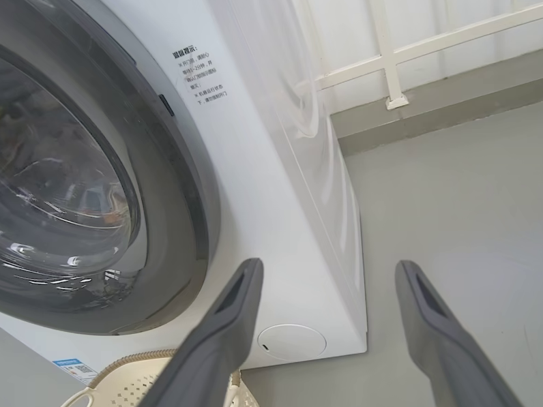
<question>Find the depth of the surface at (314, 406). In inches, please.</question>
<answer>I'd say 18.8 in.</answer>
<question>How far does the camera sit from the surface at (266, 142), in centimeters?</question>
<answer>It's about 31.3 cm away.</answer>
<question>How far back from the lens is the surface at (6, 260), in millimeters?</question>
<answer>The surface at (6, 260) sits about 475 mm away.</answer>
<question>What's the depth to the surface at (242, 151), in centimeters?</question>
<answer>That's 32.2 cm.</answer>
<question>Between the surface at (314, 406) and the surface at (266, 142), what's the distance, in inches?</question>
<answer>I get 15.8 in.</answer>
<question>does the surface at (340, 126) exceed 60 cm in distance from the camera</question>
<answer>yes</answer>
